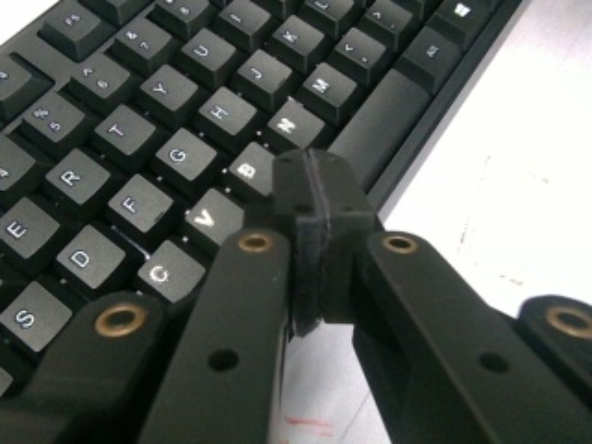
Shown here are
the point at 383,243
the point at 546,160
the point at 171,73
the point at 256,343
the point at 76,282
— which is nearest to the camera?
the point at 256,343

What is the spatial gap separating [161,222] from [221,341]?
63 millimetres

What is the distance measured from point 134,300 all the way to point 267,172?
62 mm

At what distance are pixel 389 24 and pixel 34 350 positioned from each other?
0.144m

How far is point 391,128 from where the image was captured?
0.127m

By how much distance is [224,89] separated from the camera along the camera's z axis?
0.122 meters

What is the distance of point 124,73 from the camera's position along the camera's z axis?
12.0 cm

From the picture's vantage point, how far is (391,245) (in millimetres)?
76

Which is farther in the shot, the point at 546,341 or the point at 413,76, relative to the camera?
the point at 413,76

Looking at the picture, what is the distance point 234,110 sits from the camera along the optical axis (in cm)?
12.0

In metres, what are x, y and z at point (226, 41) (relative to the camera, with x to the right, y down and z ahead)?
(-0.023, -0.060, 0.133)

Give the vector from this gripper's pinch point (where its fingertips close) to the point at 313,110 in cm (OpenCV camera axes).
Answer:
(0.6, -3.1, 2.0)

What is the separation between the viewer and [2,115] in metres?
0.114

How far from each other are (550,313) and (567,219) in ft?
0.322

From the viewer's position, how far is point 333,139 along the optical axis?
0.127m

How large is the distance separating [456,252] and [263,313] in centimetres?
9.6

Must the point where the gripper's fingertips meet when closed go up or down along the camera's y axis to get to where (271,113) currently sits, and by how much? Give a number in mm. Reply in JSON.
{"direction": "up", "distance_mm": 30}

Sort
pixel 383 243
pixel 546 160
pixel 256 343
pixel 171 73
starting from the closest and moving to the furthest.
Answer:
pixel 256 343 < pixel 383 243 < pixel 171 73 < pixel 546 160

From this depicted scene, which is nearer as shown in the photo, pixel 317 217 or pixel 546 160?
pixel 317 217

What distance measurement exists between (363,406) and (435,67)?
110 millimetres

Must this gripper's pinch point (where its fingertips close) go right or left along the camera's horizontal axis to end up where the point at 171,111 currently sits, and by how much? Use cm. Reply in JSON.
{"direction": "left", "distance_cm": 3.7}

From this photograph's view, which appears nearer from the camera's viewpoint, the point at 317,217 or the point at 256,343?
the point at 256,343

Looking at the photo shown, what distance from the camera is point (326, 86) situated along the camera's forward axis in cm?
12.8

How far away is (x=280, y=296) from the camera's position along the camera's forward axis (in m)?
0.060

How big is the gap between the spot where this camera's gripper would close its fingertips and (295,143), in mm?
22

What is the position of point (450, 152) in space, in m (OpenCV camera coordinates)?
(0.056, -0.025, 0.148)

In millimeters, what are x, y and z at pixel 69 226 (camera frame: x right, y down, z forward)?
(-61, 1, 105)
